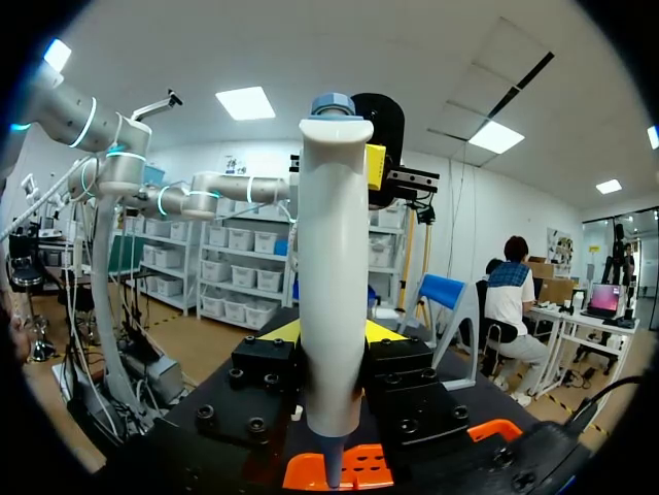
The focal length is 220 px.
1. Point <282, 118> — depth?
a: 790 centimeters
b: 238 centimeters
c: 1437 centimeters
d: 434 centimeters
b
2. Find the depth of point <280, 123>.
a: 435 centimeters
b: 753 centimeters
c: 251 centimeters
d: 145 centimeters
c
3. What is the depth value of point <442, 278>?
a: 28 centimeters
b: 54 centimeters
b
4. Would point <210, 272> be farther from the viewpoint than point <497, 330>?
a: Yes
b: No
a
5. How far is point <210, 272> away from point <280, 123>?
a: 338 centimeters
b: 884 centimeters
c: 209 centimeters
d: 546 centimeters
c
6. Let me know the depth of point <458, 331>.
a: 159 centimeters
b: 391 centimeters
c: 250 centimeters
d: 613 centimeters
c
